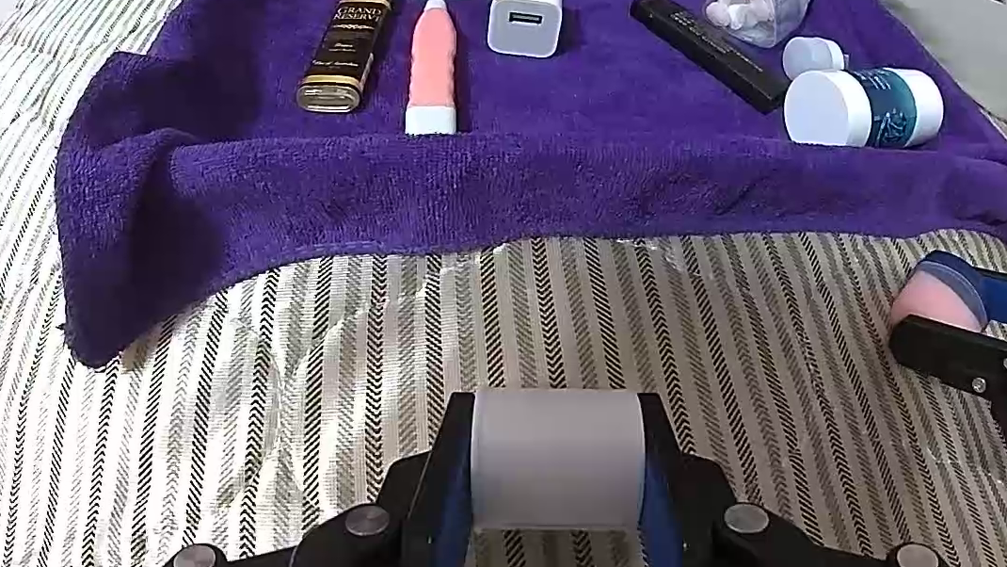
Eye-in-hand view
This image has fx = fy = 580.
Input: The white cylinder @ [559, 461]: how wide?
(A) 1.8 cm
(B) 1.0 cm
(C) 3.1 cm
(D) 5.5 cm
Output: (C)
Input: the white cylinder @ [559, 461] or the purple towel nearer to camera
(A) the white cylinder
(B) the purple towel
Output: (A)
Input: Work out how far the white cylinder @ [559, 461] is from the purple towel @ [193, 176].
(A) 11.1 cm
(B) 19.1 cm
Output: (A)
